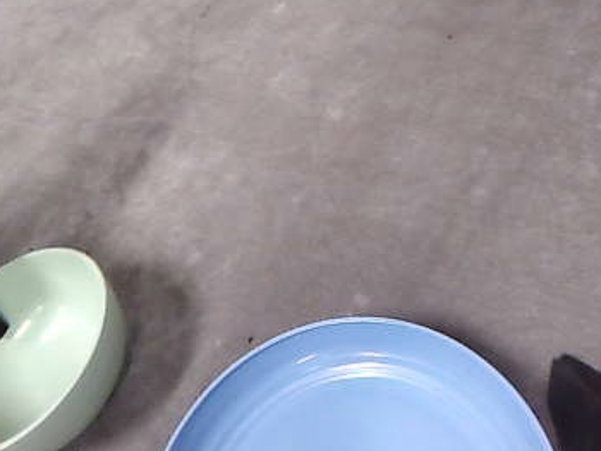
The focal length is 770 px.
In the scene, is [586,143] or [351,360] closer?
[351,360]

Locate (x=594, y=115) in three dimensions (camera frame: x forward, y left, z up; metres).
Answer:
(0.441, -0.164, 0.062)

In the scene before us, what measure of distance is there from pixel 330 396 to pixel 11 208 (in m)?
0.35

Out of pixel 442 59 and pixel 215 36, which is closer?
pixel 442 59

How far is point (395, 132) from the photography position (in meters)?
0.49

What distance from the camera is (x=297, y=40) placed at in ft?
1.93

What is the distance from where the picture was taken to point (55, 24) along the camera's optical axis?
756mm

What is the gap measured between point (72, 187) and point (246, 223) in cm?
17.5

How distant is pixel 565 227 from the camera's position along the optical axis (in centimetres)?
41.0

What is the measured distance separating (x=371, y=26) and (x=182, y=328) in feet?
0.85

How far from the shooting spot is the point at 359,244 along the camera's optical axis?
0.46 m

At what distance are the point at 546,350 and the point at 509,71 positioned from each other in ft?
0.62

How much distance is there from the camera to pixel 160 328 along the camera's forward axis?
48.1 cm

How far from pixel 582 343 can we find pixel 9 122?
0.53 meters

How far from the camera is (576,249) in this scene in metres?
0.40

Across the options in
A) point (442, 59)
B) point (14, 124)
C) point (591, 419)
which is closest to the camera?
point (591, 419)

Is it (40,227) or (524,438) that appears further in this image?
(40,227)

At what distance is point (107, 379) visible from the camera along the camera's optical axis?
0.44 meters

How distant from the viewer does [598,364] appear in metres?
0.37

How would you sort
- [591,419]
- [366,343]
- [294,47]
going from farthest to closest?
[294,47] > [366,343] > [591,419]

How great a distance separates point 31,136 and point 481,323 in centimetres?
44.0

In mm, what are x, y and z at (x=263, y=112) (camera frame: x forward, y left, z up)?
(558, 27, 83)

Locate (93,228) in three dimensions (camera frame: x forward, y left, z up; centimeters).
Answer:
(56.2, 15.2, -0.3)
